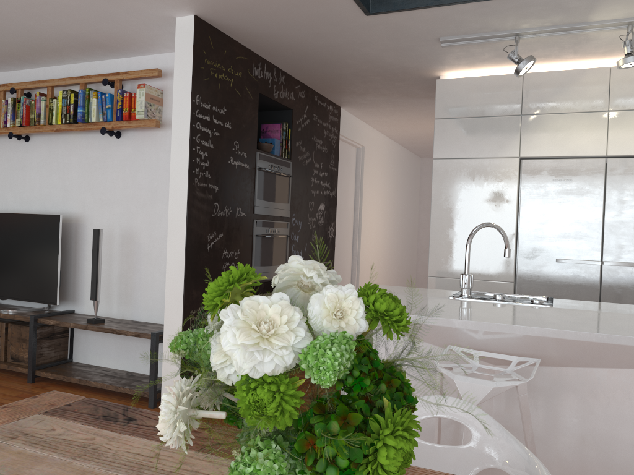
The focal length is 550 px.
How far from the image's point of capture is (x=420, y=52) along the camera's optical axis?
3840mm

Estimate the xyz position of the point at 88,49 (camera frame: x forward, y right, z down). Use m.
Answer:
(4.09, -1.70, -1.40)

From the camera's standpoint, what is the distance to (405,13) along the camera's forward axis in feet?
10.5

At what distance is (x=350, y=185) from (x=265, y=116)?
179 centimetres

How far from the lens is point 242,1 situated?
3.11m

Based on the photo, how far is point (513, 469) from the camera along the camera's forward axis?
1531 millimetres

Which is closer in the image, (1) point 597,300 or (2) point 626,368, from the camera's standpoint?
(2) point 626,368

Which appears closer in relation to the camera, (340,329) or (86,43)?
(340,329)

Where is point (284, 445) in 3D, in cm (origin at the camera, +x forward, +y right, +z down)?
(64, -4, 24)

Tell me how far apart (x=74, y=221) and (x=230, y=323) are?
14.0ft

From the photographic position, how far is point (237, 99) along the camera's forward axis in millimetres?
3804

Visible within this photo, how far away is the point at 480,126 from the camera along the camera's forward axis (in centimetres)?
412

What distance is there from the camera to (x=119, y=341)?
4.25 meters

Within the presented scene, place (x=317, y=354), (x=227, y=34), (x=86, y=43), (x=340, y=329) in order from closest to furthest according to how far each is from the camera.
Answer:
(x=317, y=354) < (x=340, y=329) < (x=227, y=34) < (x=86, y=43)

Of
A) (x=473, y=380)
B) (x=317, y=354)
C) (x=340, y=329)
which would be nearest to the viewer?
(x=317, y=354)

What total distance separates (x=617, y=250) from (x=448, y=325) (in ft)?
6.92

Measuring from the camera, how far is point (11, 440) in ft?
3.89

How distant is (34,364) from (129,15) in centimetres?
262

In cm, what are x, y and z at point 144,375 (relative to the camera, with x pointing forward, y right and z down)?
(412, -129, 103)

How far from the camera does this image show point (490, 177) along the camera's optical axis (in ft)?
13.4

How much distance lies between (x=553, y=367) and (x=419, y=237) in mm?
6765

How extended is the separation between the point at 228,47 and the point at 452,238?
213cm

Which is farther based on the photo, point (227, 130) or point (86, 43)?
point (86, 43)
